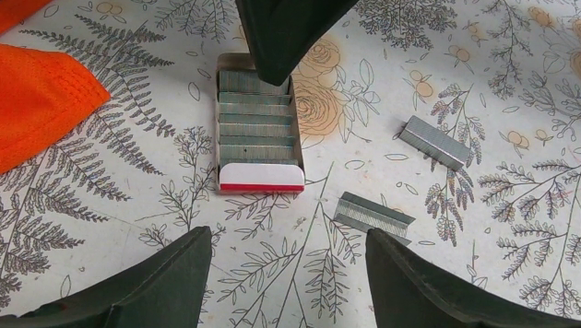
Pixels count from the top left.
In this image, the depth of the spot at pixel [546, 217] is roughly 20.7 cm.
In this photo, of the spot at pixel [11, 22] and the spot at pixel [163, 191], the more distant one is the spot at pixel [11, 22].
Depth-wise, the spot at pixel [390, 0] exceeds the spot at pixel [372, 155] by 6.8 cm.
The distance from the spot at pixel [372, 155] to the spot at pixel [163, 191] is 10.5 cm.
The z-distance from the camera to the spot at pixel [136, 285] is 8.8 cm.
